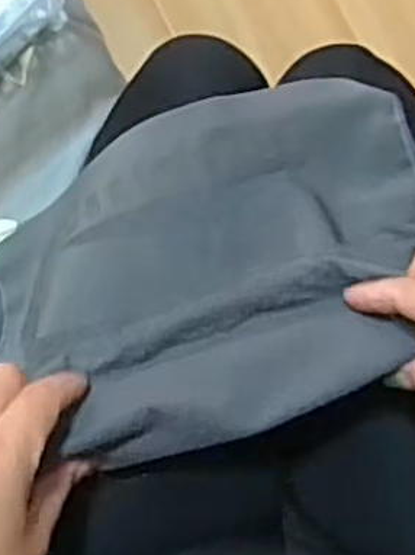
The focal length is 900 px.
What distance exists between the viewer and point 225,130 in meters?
0.543

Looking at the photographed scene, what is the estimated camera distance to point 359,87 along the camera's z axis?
1.815 feet

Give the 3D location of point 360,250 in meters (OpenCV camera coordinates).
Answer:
(0.090, -0.016, 0.540)

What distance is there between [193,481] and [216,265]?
0.452 ft

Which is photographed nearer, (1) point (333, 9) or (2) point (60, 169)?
(2) point (60, 169)

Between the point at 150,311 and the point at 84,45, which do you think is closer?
the point at 150,311

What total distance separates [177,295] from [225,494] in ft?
0.450

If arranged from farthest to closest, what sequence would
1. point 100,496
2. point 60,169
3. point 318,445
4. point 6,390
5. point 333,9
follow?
point 333,9
point 60,169
point 318,445
point 100,496
point 6,390

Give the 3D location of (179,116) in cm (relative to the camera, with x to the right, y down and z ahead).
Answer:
(-1.7, -9.7, 54.3)

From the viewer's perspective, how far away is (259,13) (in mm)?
1091

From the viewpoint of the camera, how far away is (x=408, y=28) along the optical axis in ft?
3.677

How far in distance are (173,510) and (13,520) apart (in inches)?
6.99

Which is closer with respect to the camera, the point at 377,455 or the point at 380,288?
the point at 380,288

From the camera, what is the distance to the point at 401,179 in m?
0.553

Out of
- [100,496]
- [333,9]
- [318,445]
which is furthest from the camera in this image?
[333,9]

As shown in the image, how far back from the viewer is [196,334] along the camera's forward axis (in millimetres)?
488

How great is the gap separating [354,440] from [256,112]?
0.205 metres

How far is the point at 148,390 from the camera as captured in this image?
464mm

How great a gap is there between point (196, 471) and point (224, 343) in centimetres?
11.3

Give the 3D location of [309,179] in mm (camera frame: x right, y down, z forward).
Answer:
(61, -59, 549)

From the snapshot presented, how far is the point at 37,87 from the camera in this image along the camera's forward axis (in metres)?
0.619

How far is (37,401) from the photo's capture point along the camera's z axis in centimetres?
41.6

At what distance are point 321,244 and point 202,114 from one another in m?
0.106
